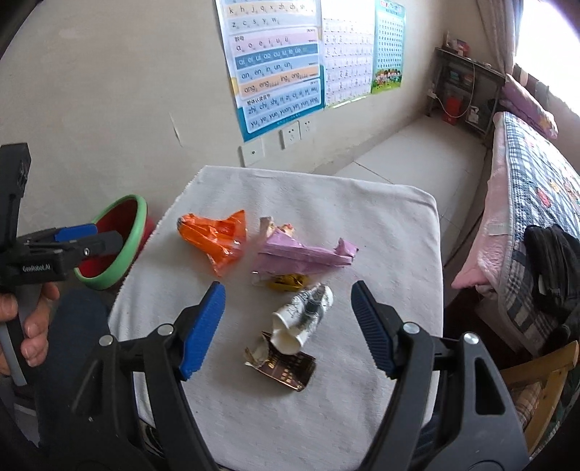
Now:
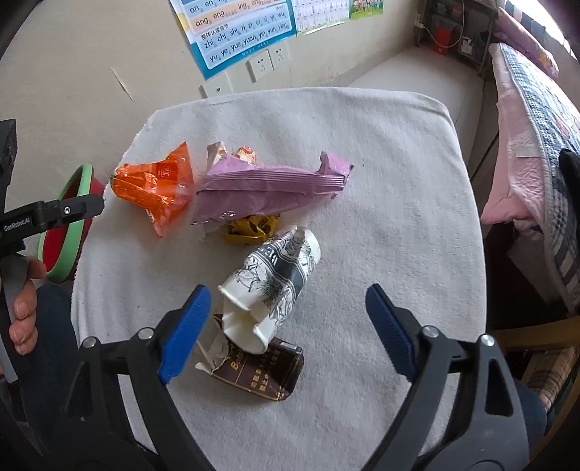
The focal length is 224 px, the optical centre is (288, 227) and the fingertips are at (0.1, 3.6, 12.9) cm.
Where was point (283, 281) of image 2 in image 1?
[310, 314]
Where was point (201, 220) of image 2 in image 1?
[260, 272]
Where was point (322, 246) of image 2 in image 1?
[333, 297]
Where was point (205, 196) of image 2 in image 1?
[265, 257]
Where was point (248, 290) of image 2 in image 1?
[291, 316]
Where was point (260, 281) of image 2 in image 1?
[298, 312]
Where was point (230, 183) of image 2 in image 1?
[285, 253]
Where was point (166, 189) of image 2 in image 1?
[224, 242]
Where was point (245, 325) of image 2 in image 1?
[285, 337]
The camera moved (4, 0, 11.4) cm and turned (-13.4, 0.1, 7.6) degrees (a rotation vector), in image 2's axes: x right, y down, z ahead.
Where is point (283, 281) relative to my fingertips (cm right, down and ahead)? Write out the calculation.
Same point in image 1: (310, 314)
Lens distortion: too large to triangulate
Depth by eye ≈ 14.1 cm
Right of the camera = (x − centre x) × depth ÷ focal length = (283 − 288) × 14.1 ÷ 224 = -0.3 cm
Down from the camera = (y − centre y) × depth ÷ focal length = (281 − 227) × 14.1 ÷ 224 = 3.4 cm
Offset = (right, down, depth) − fingertips = (-0.3, 3.4, 14.1) − (0.1, 3.6, 12.9) = (-0.4, -0.2, 1.2) cm
Between the fingers? maybe
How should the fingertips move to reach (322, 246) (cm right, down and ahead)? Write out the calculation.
Same point in image 1: (333, 297)
Lens distortion: too large to triangulate
Depth by eye ≈ 19.6 cm
Right of the camera = (x − centre x) × depth ÷ focal length = (322 − 288) × 19.6 ÷ 224 = 3.0 cm
Down from the camera = (y − centre y) × depth ÷ focal length = (246 − 227) × 19.6 ÷ 224 = 1.7 cm
Offset = (right, down, depth) − fingertips = (3.0, 1.7, 19.6) − (0.1, 3.6, 12.9) = (2.9, -1.9, 6.7) cm
Between the fingers? no
